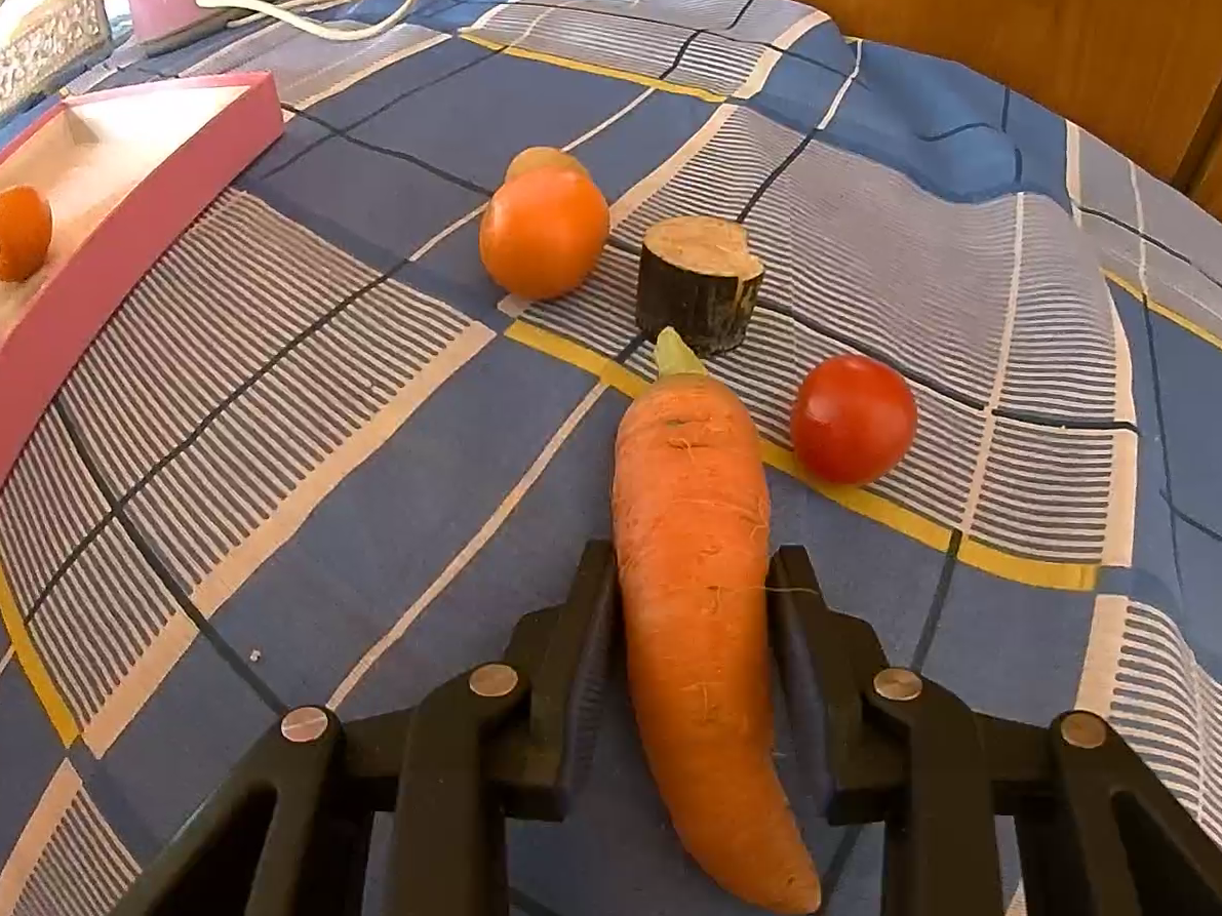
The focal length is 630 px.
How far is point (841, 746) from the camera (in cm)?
6.8
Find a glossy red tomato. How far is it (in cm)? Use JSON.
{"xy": [853, 422], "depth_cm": 13.2}
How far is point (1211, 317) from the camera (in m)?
0.212
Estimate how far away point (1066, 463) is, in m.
0.144
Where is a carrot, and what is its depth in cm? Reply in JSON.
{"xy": [687, 491], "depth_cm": 10.8}
